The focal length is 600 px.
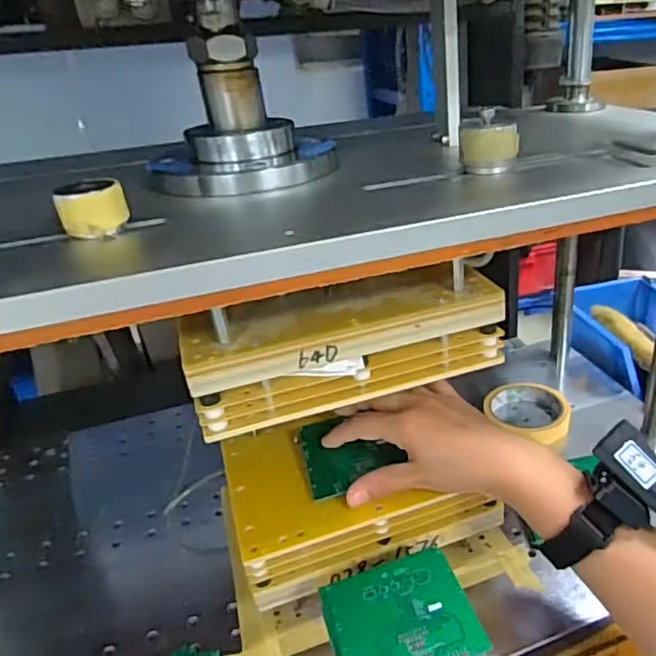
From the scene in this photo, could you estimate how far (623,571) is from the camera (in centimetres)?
33.7

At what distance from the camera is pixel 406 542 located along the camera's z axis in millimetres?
439

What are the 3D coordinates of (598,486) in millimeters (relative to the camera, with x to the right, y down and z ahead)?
(171, 100, 347)

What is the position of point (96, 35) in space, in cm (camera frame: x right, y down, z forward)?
(-19.4, -25.5, 58.6)

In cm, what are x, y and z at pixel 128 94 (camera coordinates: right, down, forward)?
(-28.4, -34.6, 98.6)

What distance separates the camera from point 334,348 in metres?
0.357

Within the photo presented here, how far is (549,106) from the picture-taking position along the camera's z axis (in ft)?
1.978

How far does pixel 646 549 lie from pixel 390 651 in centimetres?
16.5

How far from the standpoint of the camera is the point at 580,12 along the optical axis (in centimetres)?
55.7

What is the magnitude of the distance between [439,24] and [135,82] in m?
0.651

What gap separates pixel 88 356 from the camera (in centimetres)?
92.1

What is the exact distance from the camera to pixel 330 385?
376 mm

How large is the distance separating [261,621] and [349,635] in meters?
0.120

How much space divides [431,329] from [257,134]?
192 millimetres

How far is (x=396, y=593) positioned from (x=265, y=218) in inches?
10.74

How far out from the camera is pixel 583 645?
15.08 inches

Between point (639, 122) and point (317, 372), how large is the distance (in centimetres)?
42.1

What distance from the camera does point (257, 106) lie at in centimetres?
44.9
